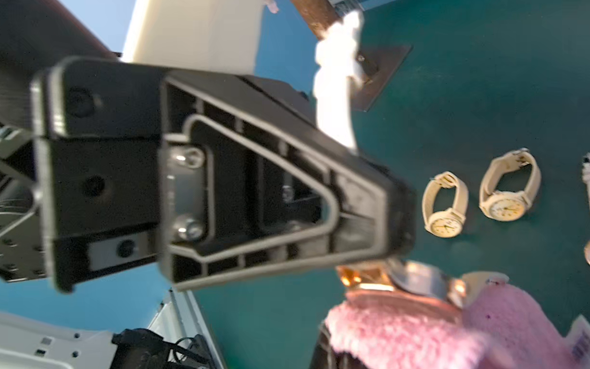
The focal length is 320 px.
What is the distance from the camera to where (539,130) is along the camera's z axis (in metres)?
0.310

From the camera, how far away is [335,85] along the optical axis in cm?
8.3

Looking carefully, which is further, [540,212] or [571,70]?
[571,70]

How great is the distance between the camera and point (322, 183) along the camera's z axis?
83mm

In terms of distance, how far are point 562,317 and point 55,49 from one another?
0.348 m

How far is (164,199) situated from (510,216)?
0.979ft

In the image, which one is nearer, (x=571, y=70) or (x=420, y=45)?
(x=571, y=70)

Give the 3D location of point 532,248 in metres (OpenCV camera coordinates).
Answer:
(0.208, 0.052, 0.264)

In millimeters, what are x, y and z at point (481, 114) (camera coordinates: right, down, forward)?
(233, -82, 375)

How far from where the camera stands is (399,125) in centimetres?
47.8

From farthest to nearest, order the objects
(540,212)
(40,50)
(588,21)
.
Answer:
(588,21), (540,212), (40,50)

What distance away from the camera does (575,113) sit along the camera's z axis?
29.1 cm

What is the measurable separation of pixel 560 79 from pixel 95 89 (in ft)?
1.375

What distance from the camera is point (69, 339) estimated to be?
1.281 ft

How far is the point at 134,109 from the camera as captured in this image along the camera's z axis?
0.113m

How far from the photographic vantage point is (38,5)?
14.6 centimetres
